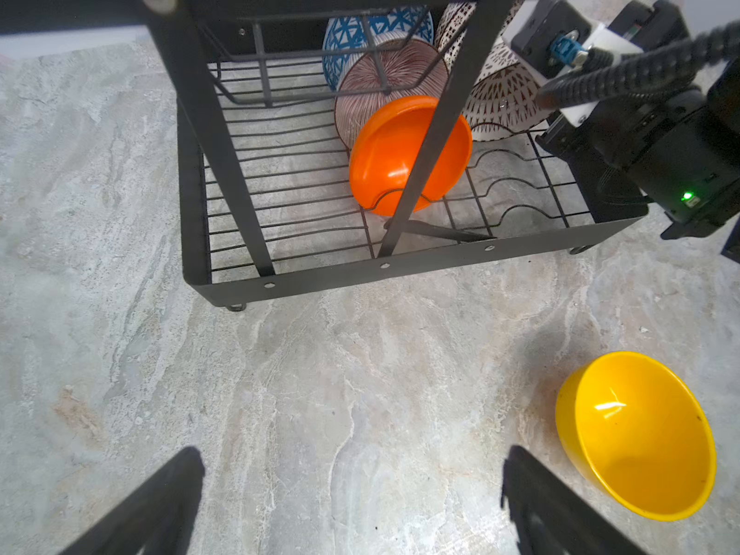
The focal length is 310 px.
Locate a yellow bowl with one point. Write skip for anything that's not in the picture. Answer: (x=637, y=433)
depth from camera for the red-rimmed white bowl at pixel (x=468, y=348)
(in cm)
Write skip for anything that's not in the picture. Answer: skip
